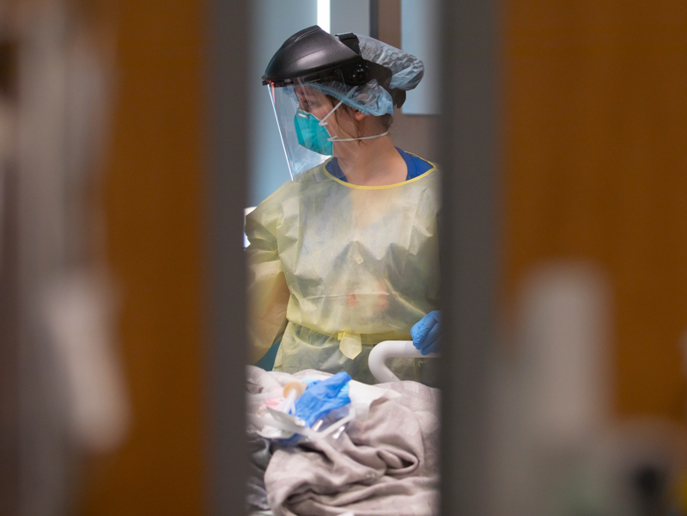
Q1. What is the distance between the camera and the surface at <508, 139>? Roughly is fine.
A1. 28 in

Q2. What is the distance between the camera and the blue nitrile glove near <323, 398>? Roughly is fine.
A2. 45 in

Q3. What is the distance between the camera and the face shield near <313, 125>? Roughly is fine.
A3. 58 in

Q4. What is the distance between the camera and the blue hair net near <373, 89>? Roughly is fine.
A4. 57 in

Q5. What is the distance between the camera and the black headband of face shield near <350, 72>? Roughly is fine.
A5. 56 in

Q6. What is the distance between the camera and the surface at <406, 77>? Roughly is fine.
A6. 59 in

